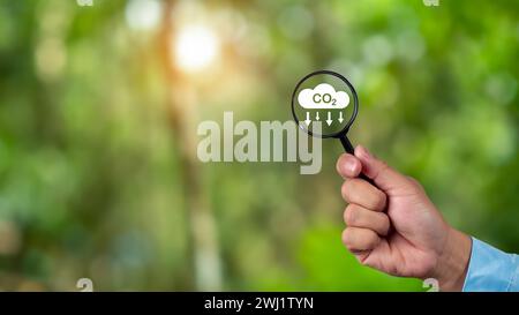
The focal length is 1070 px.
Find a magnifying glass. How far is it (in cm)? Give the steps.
Pixel: (326, 106)
Edge pixels: (307, 75), (368, 179)
Apparent span = √((368 - 307)² + (179 - 75)²) = 121 px
True span ≈ 9.6 cm
Distance = focal length · true span / apparent span = 1070 · 9.6 / 121 = 84.9 cm
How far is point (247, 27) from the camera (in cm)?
108.5
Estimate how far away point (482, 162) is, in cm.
108.0
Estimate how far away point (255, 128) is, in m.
0.91
